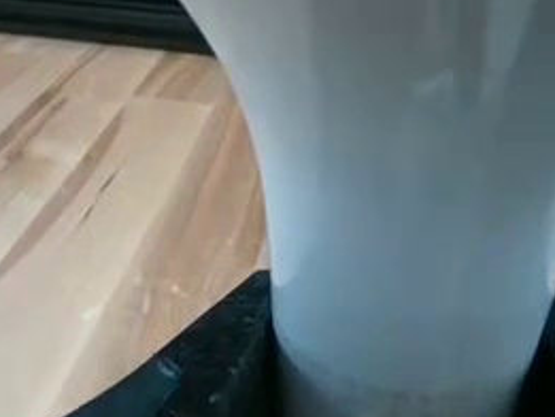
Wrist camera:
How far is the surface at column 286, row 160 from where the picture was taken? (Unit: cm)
7.2 centimetres
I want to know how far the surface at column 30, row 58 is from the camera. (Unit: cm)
38.0 centimetres
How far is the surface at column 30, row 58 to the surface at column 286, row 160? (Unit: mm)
345 millimetres
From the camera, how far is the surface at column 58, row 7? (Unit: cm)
40.0 centimetres
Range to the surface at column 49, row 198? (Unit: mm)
275 millimetres
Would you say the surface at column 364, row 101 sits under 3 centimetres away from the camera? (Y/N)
N
